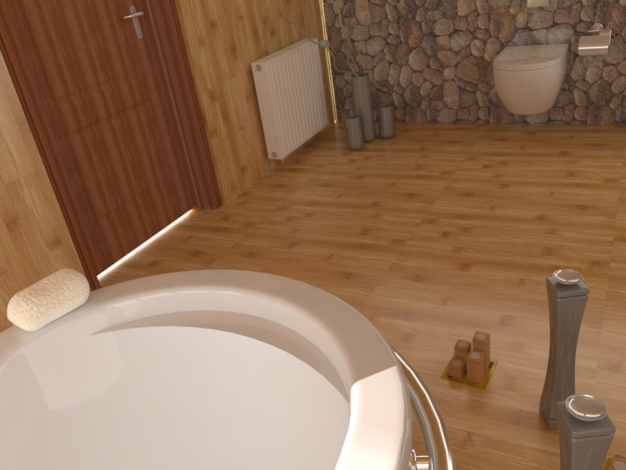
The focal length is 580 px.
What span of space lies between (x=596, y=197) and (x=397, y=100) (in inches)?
68.9

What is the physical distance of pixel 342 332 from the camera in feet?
3.27

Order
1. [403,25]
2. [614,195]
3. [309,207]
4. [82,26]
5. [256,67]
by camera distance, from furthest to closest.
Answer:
[403,25] > [256,67] > [309,207] > [614,195] > [82,26]

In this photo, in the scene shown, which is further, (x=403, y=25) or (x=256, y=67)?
(x=403, y=25)

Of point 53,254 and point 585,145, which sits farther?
point 585,145

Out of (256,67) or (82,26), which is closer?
(82,26)

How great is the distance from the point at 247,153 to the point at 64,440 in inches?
96.9

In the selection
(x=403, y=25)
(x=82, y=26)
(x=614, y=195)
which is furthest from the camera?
(x=403, y=25)

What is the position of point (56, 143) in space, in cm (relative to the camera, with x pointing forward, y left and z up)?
(248, 111, 40)

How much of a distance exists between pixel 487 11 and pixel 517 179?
121 centimetres

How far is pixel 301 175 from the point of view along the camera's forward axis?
11.8 ft

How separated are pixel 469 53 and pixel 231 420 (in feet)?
10.5

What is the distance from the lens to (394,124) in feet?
12.9

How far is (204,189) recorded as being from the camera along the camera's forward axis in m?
3.26

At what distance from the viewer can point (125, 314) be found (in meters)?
1.22

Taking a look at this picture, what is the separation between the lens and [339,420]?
103 centimetres

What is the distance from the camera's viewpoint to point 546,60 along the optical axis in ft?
10.5

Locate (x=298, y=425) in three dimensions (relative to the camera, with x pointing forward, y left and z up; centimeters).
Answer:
(119, 3, -39)

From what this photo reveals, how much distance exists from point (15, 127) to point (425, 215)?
185 cm

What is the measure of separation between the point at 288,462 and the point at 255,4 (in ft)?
9.42

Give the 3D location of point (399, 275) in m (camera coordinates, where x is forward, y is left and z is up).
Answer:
(2.42, -0.36, -0.17)

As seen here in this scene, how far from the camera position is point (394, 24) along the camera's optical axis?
391 cm

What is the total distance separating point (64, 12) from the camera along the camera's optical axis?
2459 millimetres
